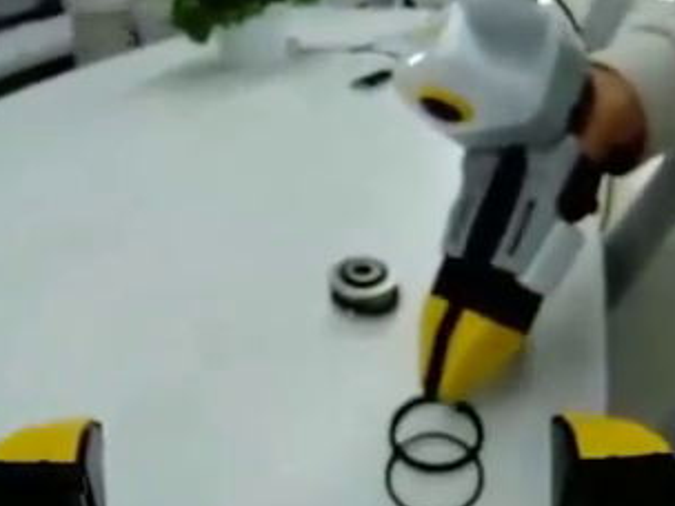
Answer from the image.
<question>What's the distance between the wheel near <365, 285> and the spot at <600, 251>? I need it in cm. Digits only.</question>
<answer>19.5</answer>
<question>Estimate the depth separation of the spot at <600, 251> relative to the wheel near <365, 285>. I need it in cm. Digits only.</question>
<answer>4.6</answer>
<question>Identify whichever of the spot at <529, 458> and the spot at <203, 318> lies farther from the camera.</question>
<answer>spot at <203, 318></answer>
